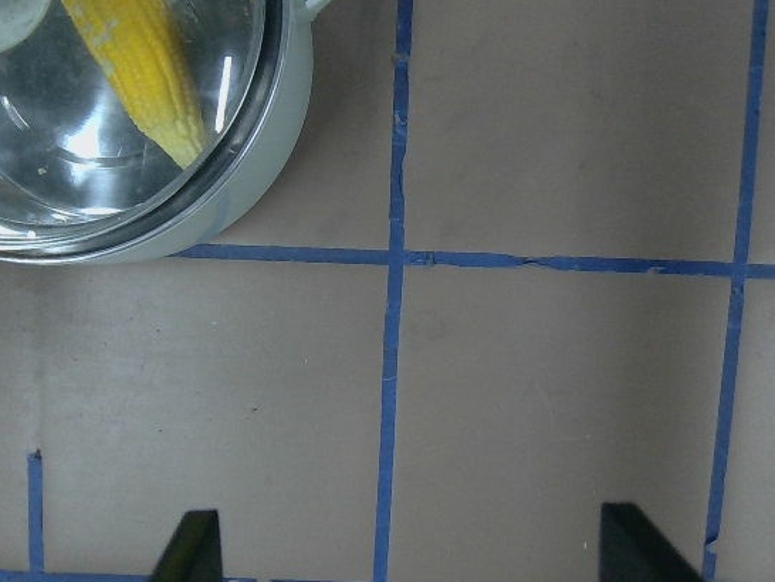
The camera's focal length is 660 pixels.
nearest fingertip candidate the corn near (135, 44) vs the lid near (71, 142)	The corn
